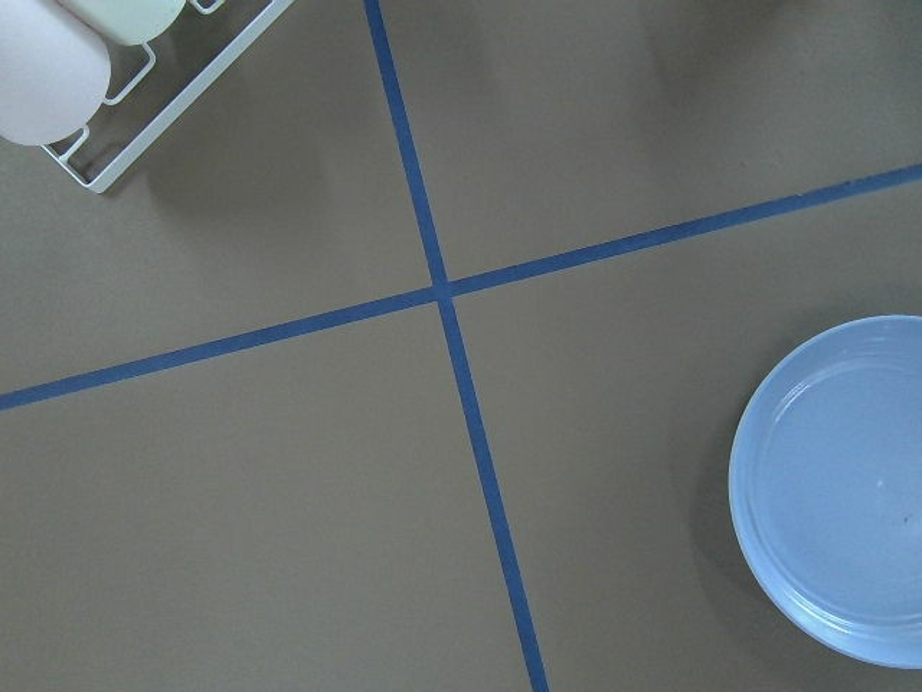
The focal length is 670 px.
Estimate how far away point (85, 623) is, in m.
0.415
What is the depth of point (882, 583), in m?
0.398
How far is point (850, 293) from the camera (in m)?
0.414
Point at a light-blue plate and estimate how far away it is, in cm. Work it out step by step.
Pixel: (827, 446)
Opposite edges: (825, 332), (825, 643)
Size in the image = 643 - 332 = 311 px
Real size ~ 18.1 cm
Distance from the camera = focal length * real size / size in the image = 670 * 18.1 / 311 = 39.0 cm
